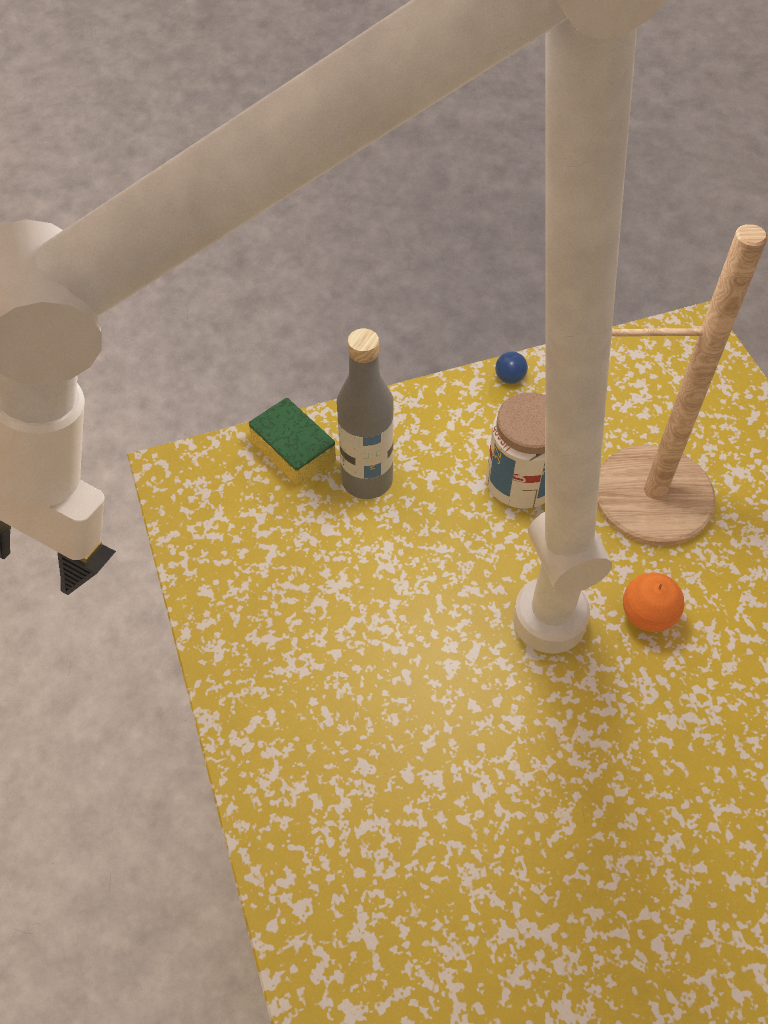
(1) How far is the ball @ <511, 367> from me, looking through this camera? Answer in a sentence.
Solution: I'd estimate 1.246 meters.
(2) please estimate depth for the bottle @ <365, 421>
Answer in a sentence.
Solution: It's 1.065 meters away.
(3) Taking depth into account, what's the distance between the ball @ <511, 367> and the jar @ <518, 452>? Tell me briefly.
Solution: roughly 0.190 meters
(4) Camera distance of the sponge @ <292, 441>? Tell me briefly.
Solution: Roughly 1.181 meters.
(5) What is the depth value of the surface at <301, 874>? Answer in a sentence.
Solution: The camera is 0.949 meters from the surface at <301, 874>.
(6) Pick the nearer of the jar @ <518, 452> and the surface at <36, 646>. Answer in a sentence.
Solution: The jar @ <518, 452> is closer to the camera.
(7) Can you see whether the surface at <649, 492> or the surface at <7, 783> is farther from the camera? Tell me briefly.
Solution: the surface at <7, 783>
